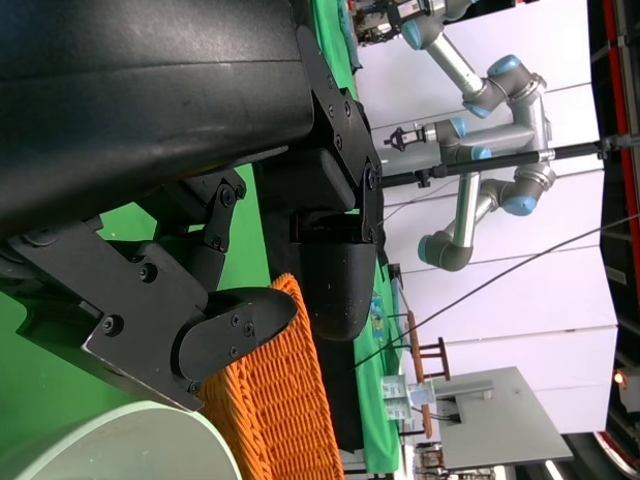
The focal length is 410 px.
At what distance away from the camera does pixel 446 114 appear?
1808mm

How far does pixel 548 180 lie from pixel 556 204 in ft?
1.096

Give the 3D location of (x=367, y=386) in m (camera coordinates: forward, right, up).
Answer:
(0.910, 0.108, -0.332)

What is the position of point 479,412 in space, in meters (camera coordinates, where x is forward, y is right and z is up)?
(1.339, 0.536, -0.580)

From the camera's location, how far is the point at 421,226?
6.365 ft

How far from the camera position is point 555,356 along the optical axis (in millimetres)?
1931

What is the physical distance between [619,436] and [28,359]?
19.993ft

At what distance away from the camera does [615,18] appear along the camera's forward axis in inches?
128.94

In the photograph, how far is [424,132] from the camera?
138.9 centimetres

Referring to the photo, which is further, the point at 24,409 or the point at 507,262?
the point at 507,262

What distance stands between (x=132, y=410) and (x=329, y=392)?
81.2 cm

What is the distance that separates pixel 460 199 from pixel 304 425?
1130 mm

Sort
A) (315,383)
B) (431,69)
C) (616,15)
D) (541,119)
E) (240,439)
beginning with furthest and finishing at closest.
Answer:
(616,15) > (431,69) > (541,119) > (315,383) > (240,439)

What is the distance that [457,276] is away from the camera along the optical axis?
6.588ft

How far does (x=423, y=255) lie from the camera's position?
5.139 feet

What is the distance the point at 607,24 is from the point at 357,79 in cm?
296.5

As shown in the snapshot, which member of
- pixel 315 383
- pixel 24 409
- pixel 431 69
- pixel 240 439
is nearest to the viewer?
pixel 24 409

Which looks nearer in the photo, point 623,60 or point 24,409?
point 24,409

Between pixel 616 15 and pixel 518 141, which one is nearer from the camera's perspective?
pixel 518 141

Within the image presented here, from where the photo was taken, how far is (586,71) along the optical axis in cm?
165.9

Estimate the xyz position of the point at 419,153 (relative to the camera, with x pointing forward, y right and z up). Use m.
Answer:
(1.606, 0.395, 0.343)

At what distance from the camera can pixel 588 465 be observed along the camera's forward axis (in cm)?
473.8

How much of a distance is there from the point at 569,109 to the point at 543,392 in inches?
54.06
